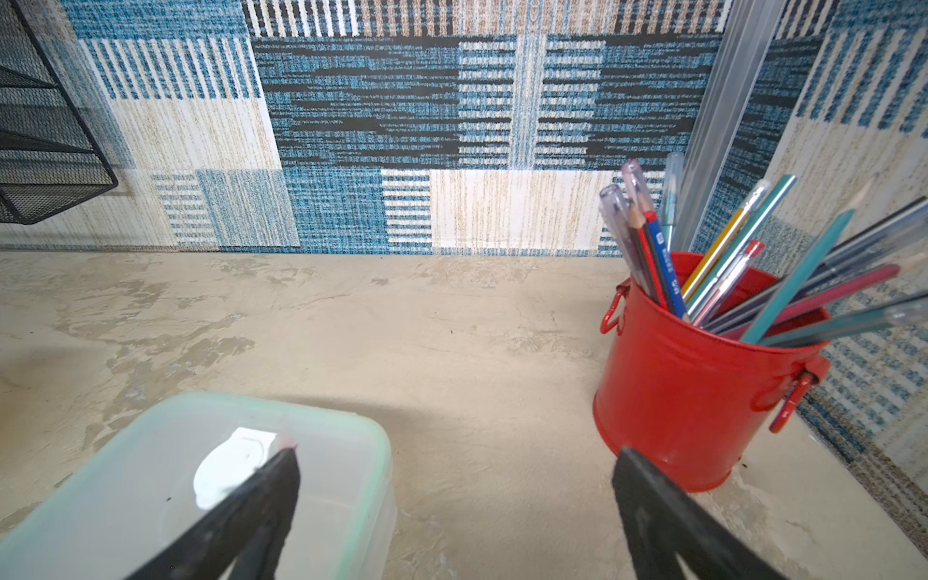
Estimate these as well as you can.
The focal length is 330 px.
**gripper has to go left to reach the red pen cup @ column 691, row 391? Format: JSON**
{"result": false}

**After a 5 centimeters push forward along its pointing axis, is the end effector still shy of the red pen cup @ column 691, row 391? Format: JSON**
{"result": true}

